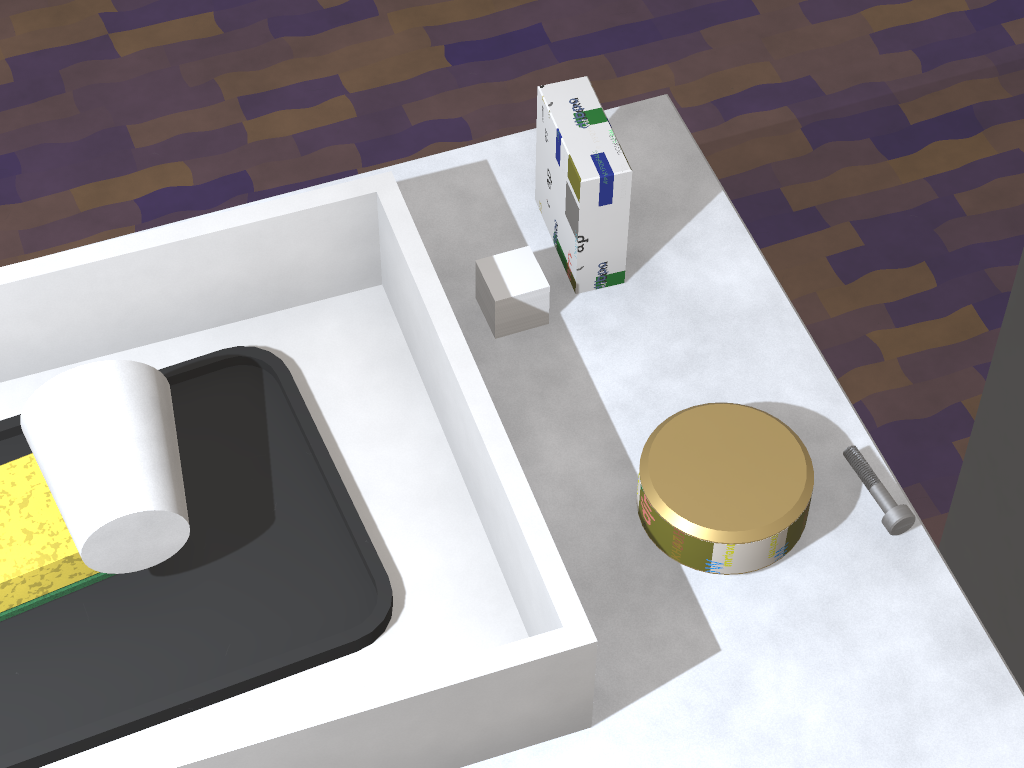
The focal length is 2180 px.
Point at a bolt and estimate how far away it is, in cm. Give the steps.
Location: (892, 511)
Edges: (847, 447), (906, 530)
Apparent span = √((906 - 847)² + (530 - 447)²) = 102 px
Real span ≈ 5.3 cm
Depth = focal length · real span / apparent span = 2180 · 5.3 / 102 = 113.3 cm
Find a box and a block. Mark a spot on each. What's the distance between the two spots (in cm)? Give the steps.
Box: at (582, 184), depth ≈ 110.5 cm
Block: at (512, 292), depth ≈ 113.2 cm
Gap across the image ≈ 6.4 cm
Depth gap = 113.2 - 110.5 = 2.7 cm
Total distance = √(gap across the image² + depth gap²) = √(6.4² + 2.7²) = 6.9 cm
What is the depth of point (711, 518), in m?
1.038
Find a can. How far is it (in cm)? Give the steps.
Location: (724, 488)
Edges: (638, 481), (811, 496)
Apparent span = √((811 - 638)² + (496 - 481)²) = 174 px
Real span ≈ 8.4 cm
Depth = focal length · real span / apparent span = 2180 · 8.4 / 174 = 105.2 cm
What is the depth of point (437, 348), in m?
1.067
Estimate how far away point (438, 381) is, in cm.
108.7
